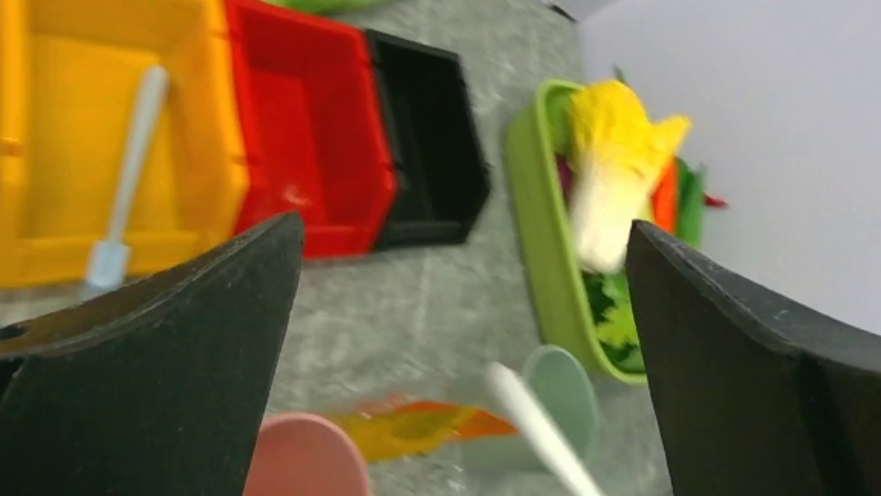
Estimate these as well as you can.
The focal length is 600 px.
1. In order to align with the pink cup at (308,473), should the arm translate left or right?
Left
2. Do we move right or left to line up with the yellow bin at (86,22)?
Left
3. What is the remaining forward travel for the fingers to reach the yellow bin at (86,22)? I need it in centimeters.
22.5 centimeters
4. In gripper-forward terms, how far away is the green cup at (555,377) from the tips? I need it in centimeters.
8.8 centimeters
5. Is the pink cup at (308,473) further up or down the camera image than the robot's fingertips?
Down
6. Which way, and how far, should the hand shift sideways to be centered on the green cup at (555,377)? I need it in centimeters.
5.9 centimeters right
